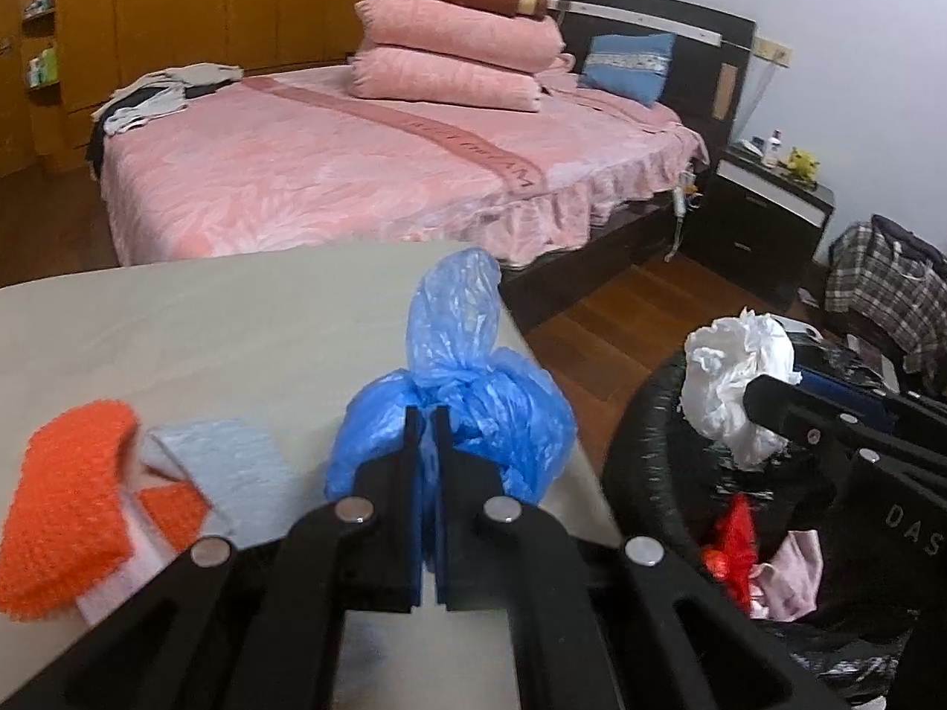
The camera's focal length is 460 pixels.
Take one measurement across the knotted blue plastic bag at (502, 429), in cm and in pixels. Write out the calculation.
Actual size ≈ 6.7 cm
Edges: (398, 369), (563, 465)
Size in pixels = √((563 − 398)² + (465 − 369)²) = 191 px
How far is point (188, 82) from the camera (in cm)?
145.5
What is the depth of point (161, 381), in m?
0.297
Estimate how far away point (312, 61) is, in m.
3.114
